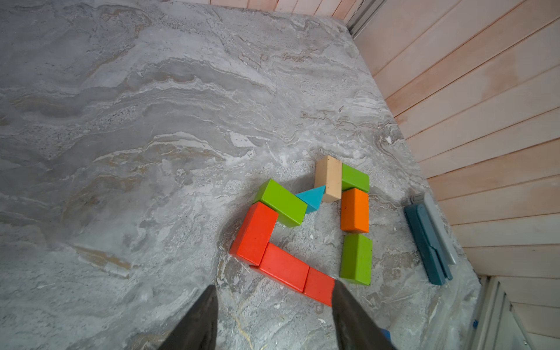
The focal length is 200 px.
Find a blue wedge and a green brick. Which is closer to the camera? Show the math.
Blue wedge: at (312, 197), depth ≈ 26.4 cm
Green brick: at (281, 201), depth ≈ 23.7 cm
Compare the depths: 23.7 < 26.4
Answer: green brick
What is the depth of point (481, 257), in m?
0.518
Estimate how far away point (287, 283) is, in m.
0.214
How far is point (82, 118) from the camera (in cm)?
19.1
